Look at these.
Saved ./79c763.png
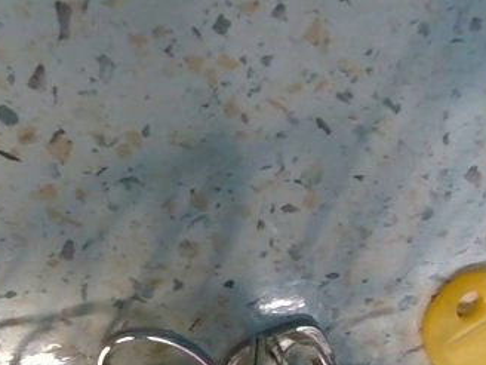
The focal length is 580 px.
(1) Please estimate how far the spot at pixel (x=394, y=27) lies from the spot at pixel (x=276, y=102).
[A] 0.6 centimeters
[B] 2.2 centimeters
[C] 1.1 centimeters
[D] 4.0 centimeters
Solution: B
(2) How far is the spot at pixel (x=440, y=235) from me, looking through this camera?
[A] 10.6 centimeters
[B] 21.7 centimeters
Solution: A
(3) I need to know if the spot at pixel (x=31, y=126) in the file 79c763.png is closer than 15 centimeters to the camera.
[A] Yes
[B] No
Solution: A
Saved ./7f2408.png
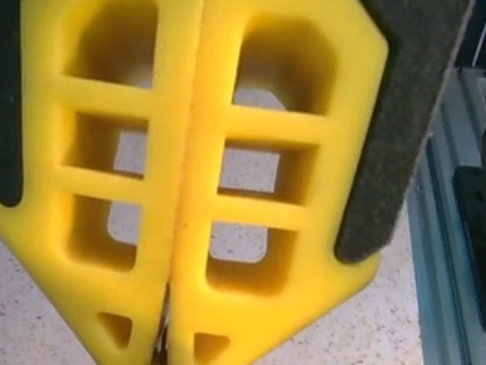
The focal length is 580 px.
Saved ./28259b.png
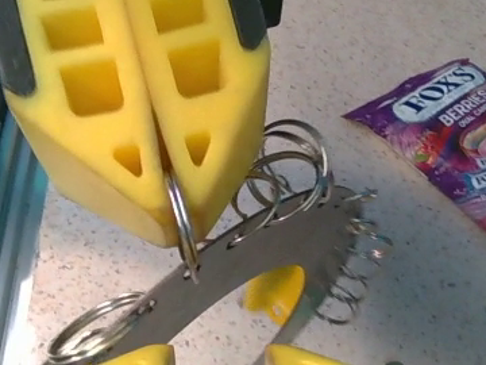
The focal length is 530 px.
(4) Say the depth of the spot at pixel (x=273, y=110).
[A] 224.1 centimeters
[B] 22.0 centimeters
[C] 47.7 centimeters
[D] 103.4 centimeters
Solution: C
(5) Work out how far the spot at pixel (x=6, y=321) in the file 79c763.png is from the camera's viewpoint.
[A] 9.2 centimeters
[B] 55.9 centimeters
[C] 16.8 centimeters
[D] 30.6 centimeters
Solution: A
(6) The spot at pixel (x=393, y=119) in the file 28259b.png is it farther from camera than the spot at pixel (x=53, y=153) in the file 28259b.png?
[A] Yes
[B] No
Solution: A
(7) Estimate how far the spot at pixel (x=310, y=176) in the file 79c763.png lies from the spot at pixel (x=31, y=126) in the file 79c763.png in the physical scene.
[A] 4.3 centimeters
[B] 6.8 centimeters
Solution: A
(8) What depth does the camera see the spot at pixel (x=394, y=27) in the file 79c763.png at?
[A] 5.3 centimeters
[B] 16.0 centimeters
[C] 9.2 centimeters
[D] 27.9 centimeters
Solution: C
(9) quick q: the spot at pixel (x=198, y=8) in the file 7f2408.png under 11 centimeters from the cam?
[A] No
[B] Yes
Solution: B
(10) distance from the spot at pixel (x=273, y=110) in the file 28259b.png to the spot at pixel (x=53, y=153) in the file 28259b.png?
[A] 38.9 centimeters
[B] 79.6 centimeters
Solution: A
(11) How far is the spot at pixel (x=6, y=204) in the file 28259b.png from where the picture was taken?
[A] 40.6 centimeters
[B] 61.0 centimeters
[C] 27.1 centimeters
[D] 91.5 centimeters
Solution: A
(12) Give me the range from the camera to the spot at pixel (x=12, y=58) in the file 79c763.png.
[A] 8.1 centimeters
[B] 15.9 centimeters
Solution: A
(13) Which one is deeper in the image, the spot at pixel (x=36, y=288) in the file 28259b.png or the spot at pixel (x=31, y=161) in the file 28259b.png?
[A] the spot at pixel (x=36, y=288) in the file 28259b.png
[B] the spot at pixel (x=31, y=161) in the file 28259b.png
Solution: B
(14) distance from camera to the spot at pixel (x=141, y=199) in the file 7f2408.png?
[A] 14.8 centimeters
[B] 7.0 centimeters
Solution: B
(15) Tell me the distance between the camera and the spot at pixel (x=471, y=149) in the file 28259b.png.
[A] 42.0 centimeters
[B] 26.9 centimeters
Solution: A
